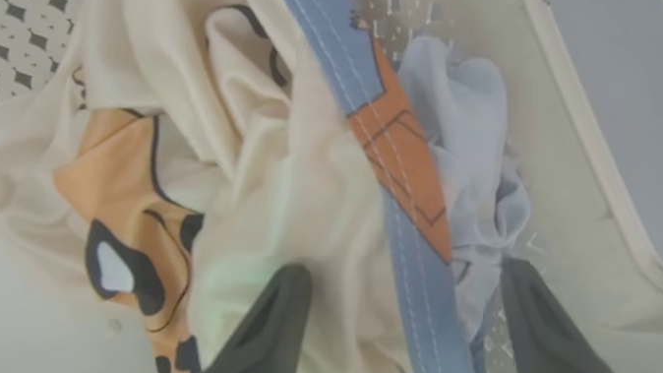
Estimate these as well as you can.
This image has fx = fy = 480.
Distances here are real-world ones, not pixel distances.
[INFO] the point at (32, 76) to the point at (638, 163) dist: 248 millimeters.
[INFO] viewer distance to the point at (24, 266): 191 millimeters.
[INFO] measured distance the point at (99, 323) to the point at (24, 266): 33 millimeters.
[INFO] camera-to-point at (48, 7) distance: 150 millimeters.
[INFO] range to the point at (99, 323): 194 millimeters.
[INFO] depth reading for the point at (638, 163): 212 millimeters.
